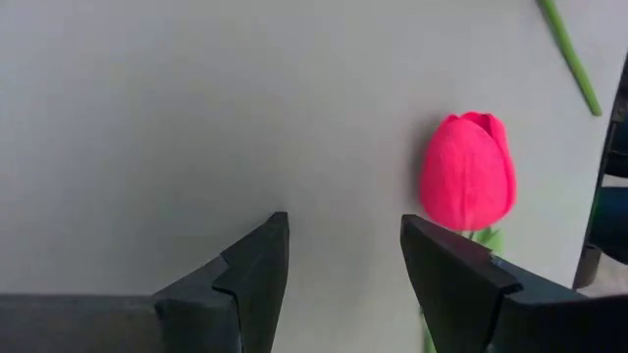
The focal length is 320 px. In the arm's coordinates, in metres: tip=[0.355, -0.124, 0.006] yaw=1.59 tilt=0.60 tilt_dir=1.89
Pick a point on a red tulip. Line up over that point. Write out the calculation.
Red tulip: pixel (467, 187)
Going straight down, the gripper lands at: (335, 230)
Gap right in the image ≈ 0.033 m
Gap up in the image ≈ 0.016 m
Image right, in the arm's axes = (cos(yaw), sin(yaw)) = (cos(1.59), sin(1.59)) = (-0.019, 1.000)
Image up, in the arm's axes = (-sin(yaw), cos(yaw)) = (-1.000, -0.019)
Move = gap right * image right + gap up * image up = 0.033 * (-0.019, 1.000) + 0.016 * (-1.000, -0.019) = (-0.017, 0.033) m
Target = tip + move = (0.355, -0.124) + (-0.017, 0.033) = (0.338, -0.091) m
Length of the move = sqrt((-0.017)^2 + 0.033^2) = 0.037 m
Already lined up (within 0.02 m)? 0.037 >= 0.02, so no
